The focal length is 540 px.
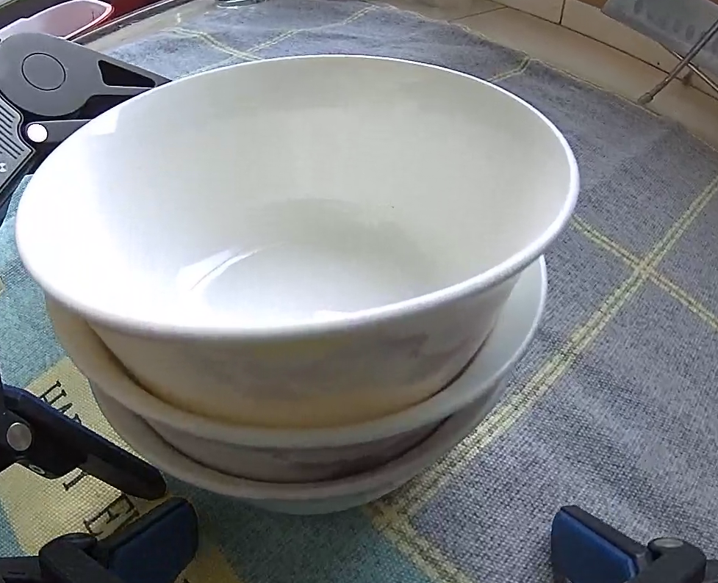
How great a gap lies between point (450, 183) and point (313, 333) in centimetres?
7.8

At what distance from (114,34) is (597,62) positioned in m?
0.426

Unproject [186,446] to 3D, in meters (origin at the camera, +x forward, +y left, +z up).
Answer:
(0.101, 0.035, -0.030)

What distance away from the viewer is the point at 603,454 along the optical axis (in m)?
0.157

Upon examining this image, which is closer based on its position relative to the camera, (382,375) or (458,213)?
(382,375)

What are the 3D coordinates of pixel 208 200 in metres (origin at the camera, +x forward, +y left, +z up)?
(0.140, 0.040, 0.025)

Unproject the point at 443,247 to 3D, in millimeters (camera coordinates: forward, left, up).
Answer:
(130, -20, 11)

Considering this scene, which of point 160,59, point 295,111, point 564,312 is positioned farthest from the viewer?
point 160,59

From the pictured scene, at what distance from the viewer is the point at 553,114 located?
1.008 ft

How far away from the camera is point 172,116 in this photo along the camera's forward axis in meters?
0.136

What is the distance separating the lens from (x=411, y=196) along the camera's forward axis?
14.0 cm

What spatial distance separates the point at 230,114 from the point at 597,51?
383 millimetres

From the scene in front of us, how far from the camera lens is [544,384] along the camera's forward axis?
0.176m

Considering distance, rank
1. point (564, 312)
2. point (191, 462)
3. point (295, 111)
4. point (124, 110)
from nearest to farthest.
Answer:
point (191, 462) < point (124, 110) < point (295, 111) < point (564, 312)

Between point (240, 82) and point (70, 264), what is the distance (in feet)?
0.243

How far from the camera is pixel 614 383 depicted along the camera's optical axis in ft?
0.575

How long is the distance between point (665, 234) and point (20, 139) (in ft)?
0.880

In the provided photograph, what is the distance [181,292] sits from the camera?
0.127 m

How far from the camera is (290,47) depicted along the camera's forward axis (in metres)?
0.368

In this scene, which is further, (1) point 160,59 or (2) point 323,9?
(2) point 323,9

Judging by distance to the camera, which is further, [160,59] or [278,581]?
[160,59]

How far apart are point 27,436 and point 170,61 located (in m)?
0.333

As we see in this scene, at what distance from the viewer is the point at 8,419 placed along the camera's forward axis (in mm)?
113
